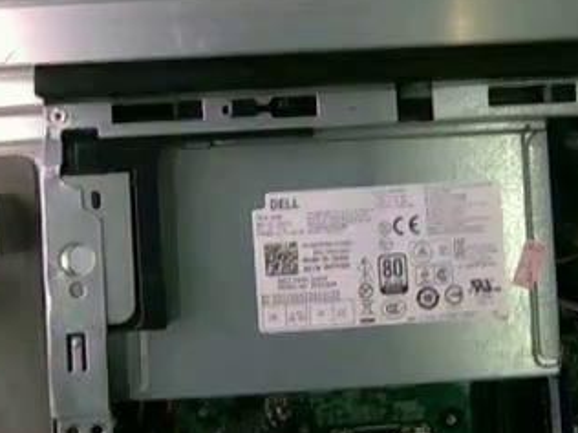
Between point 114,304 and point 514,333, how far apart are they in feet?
0.401

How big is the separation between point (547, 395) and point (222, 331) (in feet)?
0.697

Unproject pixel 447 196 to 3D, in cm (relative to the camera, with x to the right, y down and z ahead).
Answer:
(4.8, -0.6, 22.8)

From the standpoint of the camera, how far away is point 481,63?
216 millimetres

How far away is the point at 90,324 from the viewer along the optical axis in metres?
0.203

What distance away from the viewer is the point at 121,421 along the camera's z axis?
0.694 ft

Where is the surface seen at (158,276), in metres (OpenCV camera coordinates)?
(-0.038, 0.017, 0.207)

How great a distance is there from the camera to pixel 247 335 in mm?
222

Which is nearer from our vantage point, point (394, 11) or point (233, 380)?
point (233, 380)

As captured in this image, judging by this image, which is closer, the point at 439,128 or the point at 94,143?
the point at 94,143

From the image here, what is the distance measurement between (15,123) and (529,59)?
0.256 meters

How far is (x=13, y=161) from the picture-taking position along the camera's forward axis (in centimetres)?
35.8

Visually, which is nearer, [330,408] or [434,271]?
[434,271]

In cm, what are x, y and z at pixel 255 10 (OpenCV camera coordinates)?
(-1.8, -10.9, 37.5)

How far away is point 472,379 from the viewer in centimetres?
23.1

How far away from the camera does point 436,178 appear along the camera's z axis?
227mm

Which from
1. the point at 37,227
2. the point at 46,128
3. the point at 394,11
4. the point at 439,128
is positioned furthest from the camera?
the point at 394,11

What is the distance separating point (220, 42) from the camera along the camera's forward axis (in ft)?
1.225

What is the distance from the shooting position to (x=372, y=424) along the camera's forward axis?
14.61 inches

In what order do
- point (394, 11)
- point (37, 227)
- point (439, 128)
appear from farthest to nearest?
point (394, 11) > point (37, 227) > point (439, 128)

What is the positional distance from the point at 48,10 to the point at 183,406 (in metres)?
0.214

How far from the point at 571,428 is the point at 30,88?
309 mm

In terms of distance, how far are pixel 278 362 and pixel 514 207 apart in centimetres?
8.7
